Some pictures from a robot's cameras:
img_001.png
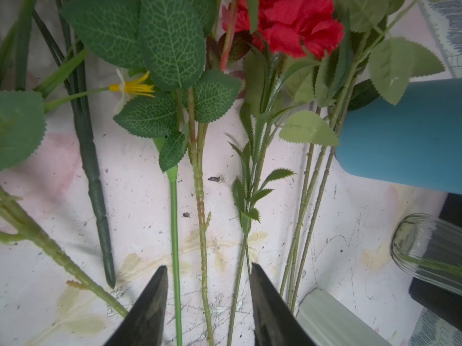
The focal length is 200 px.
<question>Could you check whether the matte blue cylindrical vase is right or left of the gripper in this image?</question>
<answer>Right.</answer>
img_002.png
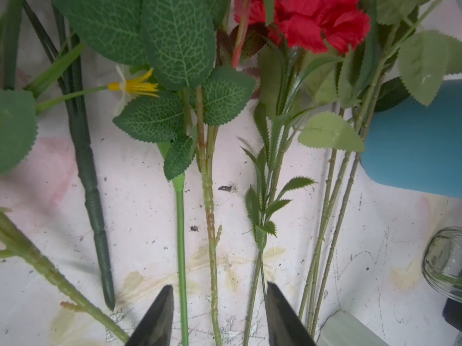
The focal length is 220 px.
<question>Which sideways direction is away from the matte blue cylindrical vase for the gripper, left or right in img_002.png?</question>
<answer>Left.</answer>
